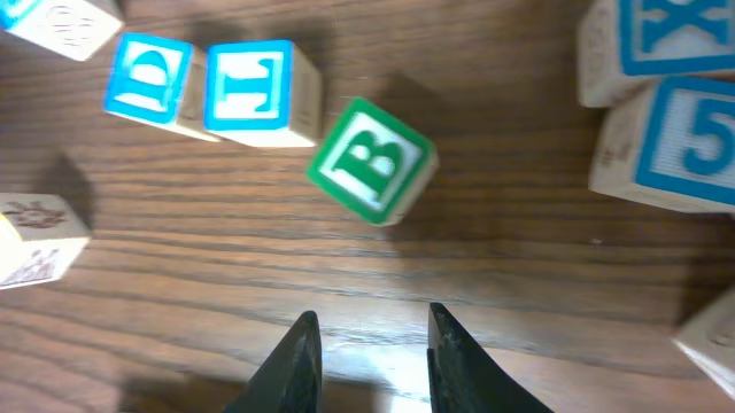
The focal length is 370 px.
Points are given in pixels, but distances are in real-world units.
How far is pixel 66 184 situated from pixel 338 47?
5.74 inches

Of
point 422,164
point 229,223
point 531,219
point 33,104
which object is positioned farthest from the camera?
point 33,104

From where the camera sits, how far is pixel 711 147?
0.301 ft

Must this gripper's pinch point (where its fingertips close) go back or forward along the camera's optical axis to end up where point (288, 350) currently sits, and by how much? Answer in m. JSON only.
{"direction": "back", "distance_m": 0.022}

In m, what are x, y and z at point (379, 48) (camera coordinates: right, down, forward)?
(0.006, -0.060, 0.144)

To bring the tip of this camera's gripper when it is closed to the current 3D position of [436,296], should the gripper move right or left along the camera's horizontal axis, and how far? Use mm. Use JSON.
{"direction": "right", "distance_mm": 27}

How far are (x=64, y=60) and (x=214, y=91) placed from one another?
115 millimetres

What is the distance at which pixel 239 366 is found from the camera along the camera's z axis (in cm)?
15.3

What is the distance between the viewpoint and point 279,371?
6.6 centimetres

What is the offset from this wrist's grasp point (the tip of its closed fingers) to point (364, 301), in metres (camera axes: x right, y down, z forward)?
(0.001, 0.002, 0.047)

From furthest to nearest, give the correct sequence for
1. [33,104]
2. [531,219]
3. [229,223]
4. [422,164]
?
1. [33,104]
2. [229,223]
3. [531,219]
4. [422,164]

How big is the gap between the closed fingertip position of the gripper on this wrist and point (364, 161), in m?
0.05

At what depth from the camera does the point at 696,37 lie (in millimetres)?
93

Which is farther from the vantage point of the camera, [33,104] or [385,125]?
[33,104]

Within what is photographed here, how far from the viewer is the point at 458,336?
75mm

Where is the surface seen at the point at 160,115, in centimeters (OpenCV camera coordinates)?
(-7.2, -3.1, 13.0)

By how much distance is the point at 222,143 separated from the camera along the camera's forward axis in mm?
158

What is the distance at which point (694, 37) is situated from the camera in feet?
0.31

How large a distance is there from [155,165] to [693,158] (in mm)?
190

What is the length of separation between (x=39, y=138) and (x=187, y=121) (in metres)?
0.11

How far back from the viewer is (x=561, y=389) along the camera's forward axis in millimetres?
125

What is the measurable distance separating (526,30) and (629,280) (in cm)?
9.3

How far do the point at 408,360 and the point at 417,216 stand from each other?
0.05 m

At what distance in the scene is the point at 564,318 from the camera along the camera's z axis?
126mm

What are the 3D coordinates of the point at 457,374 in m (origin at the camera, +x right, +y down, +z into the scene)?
(0.016, 0.030, 0.065)

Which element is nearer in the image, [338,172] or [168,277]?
[338,172]
